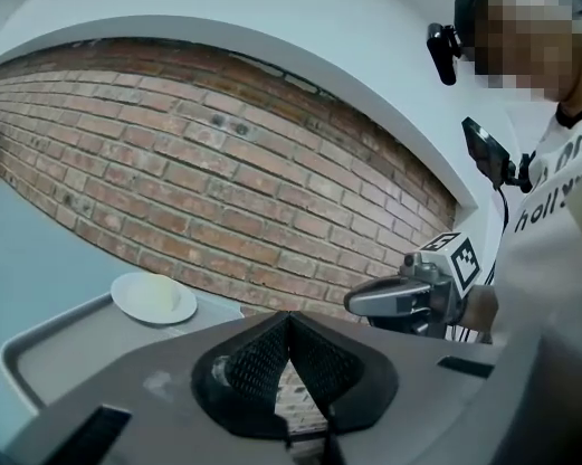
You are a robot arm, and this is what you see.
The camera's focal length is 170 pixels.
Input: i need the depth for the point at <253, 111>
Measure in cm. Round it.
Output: 42
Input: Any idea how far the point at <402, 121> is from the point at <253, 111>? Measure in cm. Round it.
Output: 47
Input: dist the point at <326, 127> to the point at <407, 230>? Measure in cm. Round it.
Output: 49
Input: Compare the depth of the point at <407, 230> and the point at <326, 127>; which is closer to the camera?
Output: point at <326, 127>
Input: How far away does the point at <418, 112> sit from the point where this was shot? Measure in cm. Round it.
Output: 42
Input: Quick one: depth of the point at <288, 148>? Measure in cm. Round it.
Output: 46
